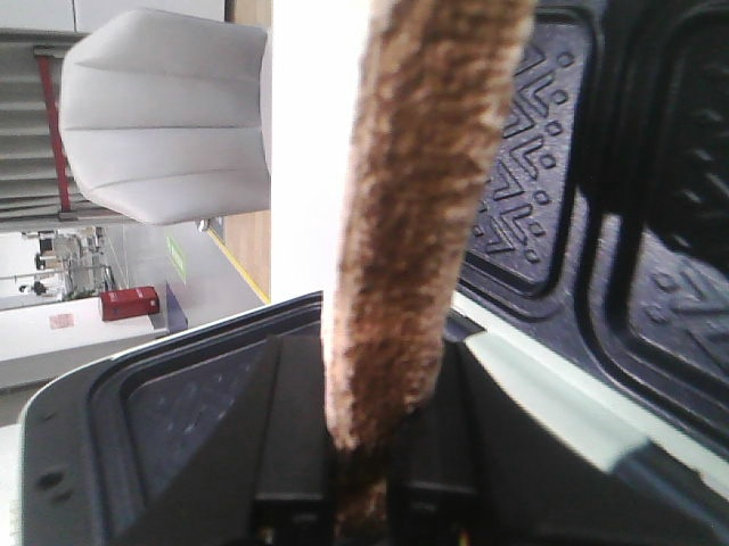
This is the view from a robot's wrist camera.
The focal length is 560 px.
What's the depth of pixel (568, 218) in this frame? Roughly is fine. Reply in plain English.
Maybe 20 cm.
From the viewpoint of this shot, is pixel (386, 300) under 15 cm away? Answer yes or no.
yes
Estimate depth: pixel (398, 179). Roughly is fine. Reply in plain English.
The depth is 7 cm.
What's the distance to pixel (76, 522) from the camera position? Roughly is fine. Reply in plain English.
Roughly 18 cm.
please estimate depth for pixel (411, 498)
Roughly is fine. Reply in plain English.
8 cm, roughly.
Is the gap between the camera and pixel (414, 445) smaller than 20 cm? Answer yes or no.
yes
